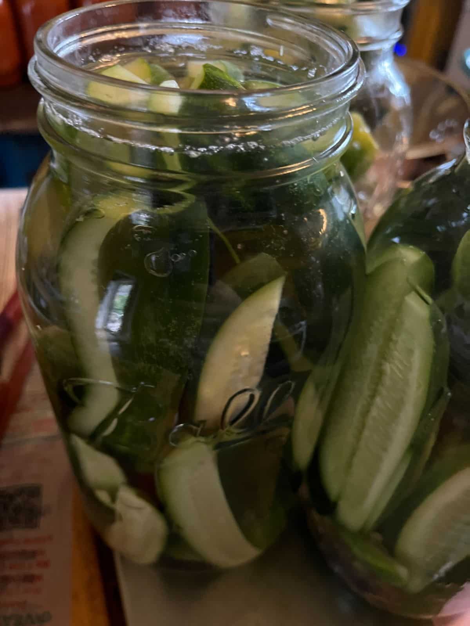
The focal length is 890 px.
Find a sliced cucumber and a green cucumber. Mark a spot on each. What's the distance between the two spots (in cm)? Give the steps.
Sliced cucumber: at (366, 362), depth ≈ 29.5 cm
Green cucumber: at (153, 315), depth ≈ 27.1 cm
Difference in the image plane ≈ 7.0 cm
Depth difference = 29.5 - 27.1 = 2.4 cm
Distance = √(difference in the image plane² + depth difference²) = √(7.0² + 2.4²) = 7.4 cm
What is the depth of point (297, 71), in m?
0.312
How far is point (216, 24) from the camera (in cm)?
32.2
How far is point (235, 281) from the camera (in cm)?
27.2
